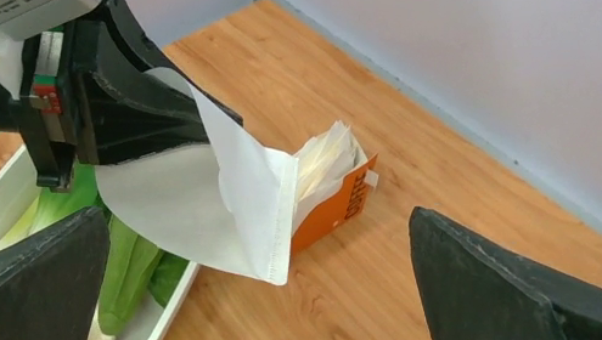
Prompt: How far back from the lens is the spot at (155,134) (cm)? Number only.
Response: 25.8

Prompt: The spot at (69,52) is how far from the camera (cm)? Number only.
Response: 18.4

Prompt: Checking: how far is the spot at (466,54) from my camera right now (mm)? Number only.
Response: 738

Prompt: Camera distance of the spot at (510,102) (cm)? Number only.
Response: 72.6

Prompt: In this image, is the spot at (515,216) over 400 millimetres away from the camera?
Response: yes

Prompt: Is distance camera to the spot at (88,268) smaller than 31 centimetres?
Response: yes

